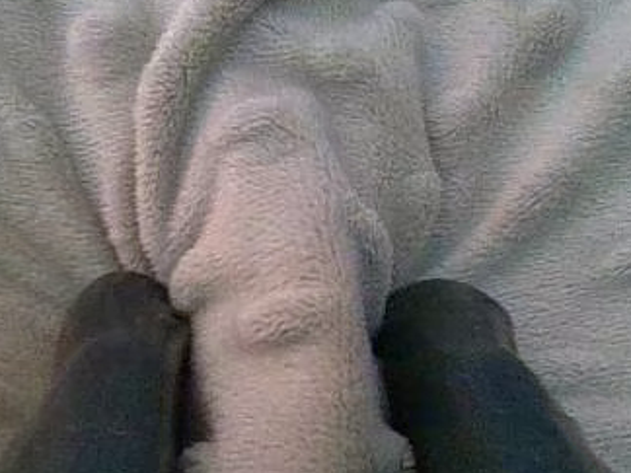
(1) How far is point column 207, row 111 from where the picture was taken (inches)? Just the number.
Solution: 3.7
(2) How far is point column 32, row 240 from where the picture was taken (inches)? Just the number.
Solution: 3.7
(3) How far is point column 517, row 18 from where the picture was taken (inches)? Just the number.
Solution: 4.5
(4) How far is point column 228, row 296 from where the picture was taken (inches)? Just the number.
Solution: 3.1
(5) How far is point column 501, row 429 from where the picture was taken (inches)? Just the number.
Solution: 2.5
